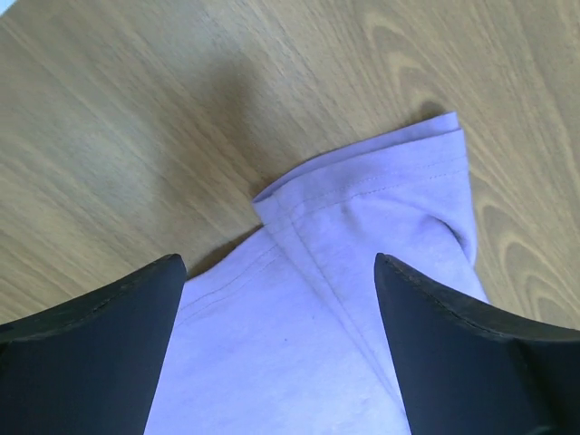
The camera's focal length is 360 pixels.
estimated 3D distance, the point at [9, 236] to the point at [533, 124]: 28.2 centimeters
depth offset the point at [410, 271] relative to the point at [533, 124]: -7.9 centimeters
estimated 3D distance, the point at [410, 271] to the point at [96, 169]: 14.7 centimeters
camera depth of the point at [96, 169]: 16.6 centimeters
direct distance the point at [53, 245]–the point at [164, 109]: 8.8 centimeters
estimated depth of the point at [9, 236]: 17.0 centimeters
